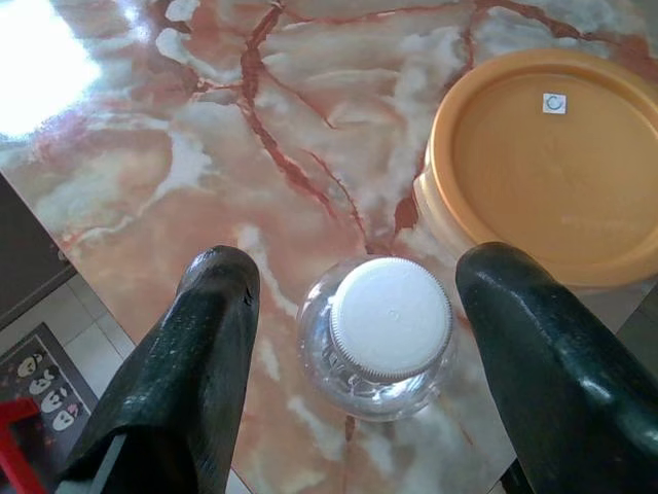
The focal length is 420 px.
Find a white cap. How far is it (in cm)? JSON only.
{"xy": [392, 319], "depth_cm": 9.7}
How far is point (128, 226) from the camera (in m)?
0.261
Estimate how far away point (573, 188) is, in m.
0.210
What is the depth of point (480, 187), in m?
0.206
